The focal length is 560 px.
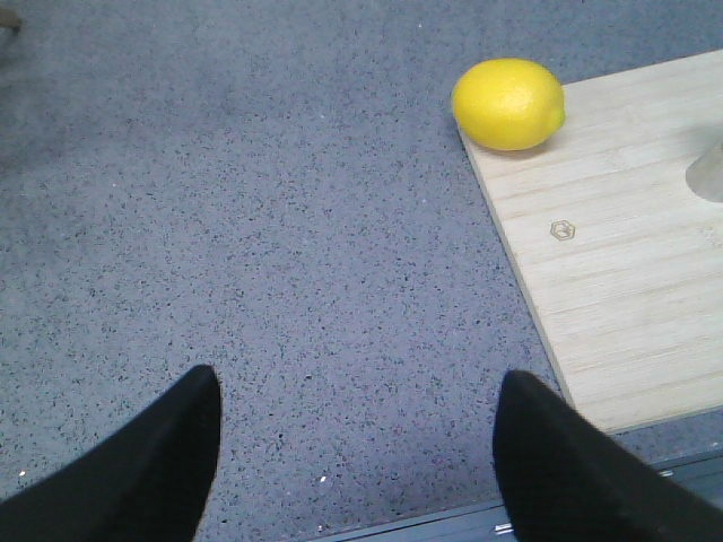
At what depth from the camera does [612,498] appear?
7.3 cm

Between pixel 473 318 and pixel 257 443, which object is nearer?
pixel 257 443

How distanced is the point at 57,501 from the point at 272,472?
316mm

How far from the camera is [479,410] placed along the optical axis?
14.47 inches

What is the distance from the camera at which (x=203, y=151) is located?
20.19 inches

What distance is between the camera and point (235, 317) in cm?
42.2

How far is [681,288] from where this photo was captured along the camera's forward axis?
14.84 inches

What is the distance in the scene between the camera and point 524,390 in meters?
0.103

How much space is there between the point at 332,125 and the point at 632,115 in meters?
0.252

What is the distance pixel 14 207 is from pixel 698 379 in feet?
1.818

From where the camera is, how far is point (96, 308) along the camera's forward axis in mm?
439

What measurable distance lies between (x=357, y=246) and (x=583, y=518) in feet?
1.205

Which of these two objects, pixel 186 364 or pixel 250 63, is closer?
pixel 186 364

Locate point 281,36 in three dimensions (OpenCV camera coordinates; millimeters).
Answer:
(-84, -220, 583)

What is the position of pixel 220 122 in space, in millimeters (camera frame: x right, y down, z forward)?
(-134, -120, 530)

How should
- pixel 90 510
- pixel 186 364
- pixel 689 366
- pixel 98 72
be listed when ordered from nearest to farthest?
1. pixel 90 510
2. pixel 689 366
3. pixel 186 364
4. pixel 98 72

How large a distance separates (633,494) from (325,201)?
1.337ft

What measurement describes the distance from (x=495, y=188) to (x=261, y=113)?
0.236m

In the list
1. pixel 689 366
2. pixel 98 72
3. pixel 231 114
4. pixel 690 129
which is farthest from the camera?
pixel 98 72

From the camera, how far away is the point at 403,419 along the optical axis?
37.0 cm

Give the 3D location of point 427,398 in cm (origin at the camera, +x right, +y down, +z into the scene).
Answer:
(4.4, 10.1, 37.6)

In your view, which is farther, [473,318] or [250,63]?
[250,63]

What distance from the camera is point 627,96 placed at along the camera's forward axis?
0.467m
